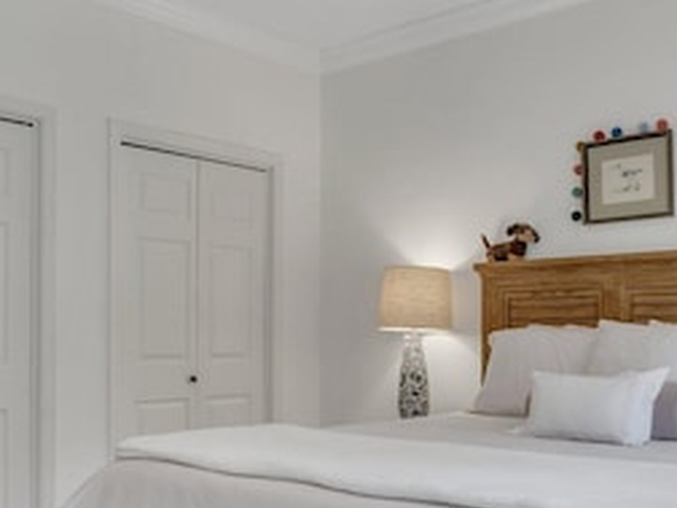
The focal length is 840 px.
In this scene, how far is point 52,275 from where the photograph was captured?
377 centimetres

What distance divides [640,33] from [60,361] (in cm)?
286

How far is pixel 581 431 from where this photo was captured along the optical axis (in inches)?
98.7

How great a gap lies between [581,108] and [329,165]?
162cm

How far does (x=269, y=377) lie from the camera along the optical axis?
180 inches

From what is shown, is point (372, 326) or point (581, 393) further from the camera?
point (372, 326)

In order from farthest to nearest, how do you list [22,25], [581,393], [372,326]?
[372,326]
[22,25]
[581,393]

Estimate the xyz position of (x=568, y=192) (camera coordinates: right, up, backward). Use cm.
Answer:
(106, 28, -377)

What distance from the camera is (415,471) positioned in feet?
5.77

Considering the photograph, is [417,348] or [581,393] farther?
[417,348]

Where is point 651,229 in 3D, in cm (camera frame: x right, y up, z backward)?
(135, 10, -348)

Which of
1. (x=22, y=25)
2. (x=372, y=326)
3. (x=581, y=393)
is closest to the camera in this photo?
(x=581, y=393)

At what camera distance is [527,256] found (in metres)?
3.89

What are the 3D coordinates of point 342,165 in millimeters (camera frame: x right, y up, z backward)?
(48, 482, -4806)

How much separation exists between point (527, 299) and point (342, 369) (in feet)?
4.21

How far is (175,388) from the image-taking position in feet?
13.7

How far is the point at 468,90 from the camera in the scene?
4.21 metres

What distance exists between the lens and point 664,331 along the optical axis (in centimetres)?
288

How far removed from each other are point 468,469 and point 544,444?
2.47 ft

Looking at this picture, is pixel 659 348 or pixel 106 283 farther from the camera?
pixel 106 283

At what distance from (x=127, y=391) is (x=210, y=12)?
1.87 metres

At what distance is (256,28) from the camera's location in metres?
4.55

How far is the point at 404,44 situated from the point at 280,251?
127 centimetres
